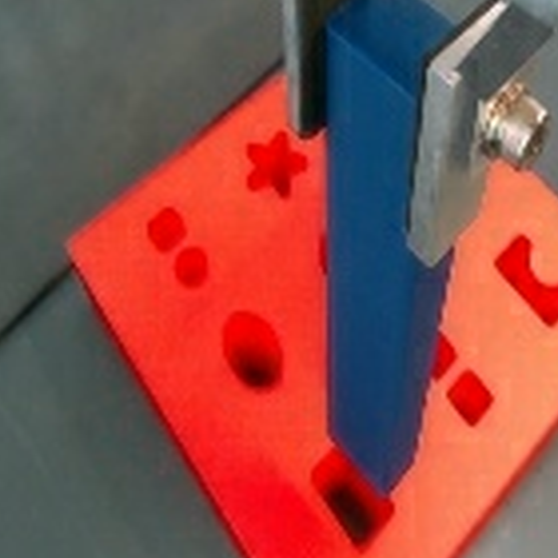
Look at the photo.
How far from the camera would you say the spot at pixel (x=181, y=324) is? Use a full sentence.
Along the camera's viewing axis, the spot at pixel (x=181, y=324) is 33.4 cm out.

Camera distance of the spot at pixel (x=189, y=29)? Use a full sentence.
Along the camera's viewing axis, the spot at pixel (x=189, y=29) is 43.7 cm out.

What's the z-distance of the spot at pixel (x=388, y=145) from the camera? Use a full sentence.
The depth at the spot at pixel (x=388, y=145) is 14.4 cm.

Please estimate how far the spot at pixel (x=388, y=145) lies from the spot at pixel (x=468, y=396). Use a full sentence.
The distance from the spot at pixel (x=388, y=145) to the spot at pixel (x=468, y=396) is 20.6 cm.

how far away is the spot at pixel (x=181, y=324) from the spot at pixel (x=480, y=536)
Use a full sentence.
The spot at pixel (x=181, y=324) lies at a distance from the spot at pixel (x=480, y=536) of about 18.1 cm.

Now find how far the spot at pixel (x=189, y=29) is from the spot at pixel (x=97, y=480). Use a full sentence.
The distance from the spot at pixel (x=97, y=480) to the spot at pixel (x=189, y=29) is 23.1 cm.

